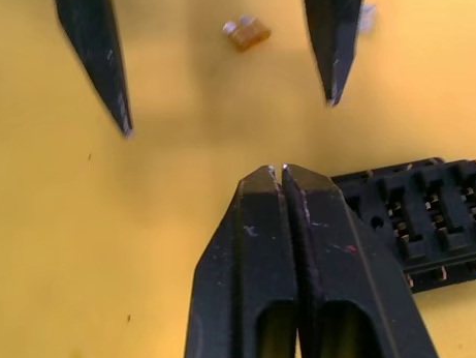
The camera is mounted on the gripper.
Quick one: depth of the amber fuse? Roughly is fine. 201 mm
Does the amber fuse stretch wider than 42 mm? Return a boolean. False
